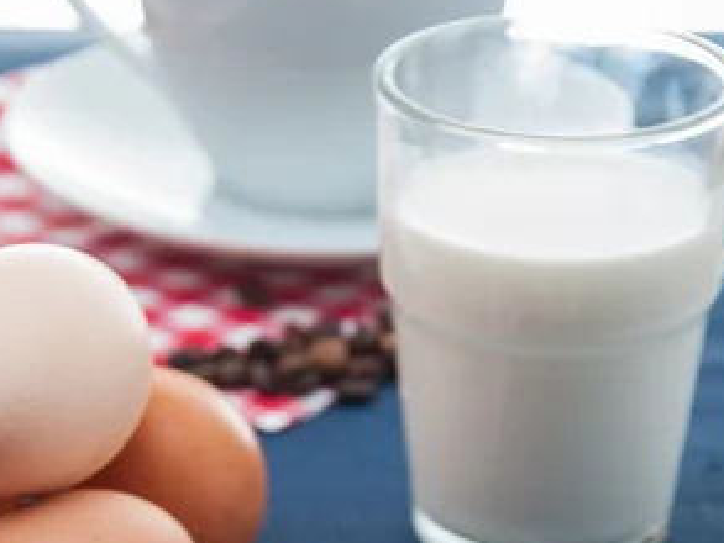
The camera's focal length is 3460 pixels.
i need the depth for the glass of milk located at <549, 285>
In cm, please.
67 centimeters

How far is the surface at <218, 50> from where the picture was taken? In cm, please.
78 centimeters

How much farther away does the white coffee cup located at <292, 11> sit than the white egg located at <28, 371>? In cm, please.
14 centimeters

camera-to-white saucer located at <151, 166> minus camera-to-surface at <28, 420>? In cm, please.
19 centimeters

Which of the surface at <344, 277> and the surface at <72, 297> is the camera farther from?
The surface at <344, 277>

